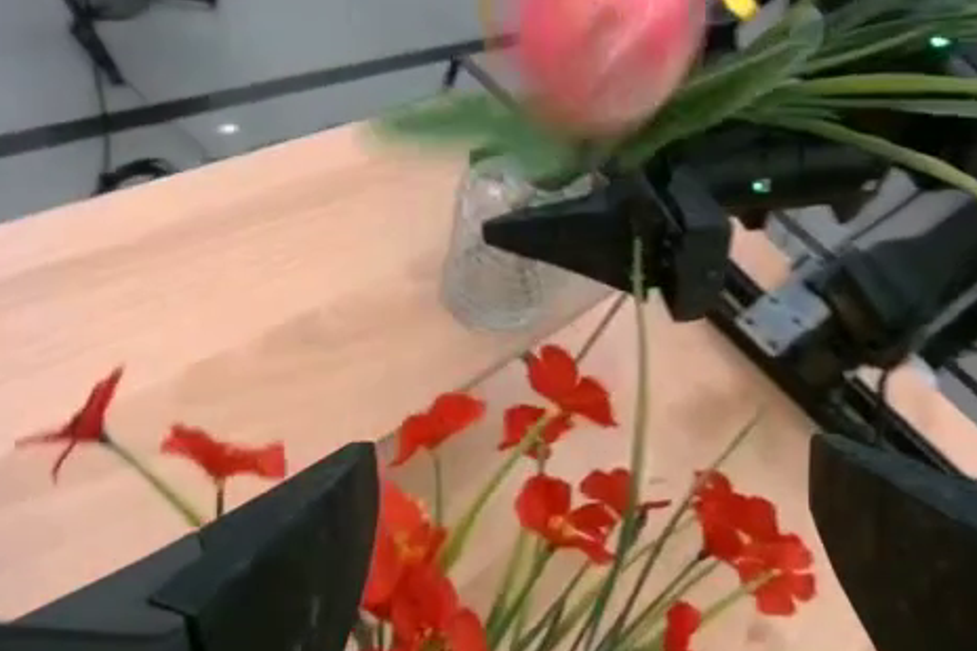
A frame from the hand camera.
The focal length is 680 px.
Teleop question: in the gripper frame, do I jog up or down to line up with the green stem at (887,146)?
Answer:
up
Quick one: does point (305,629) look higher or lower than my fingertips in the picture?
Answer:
lower
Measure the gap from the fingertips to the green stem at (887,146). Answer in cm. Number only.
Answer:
28.0
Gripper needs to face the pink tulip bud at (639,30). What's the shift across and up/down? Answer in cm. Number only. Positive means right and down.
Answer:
(2.6, -7.5)
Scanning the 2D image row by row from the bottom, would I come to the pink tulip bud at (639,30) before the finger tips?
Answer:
no
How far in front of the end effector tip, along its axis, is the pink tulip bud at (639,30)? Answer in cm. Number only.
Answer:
14.6
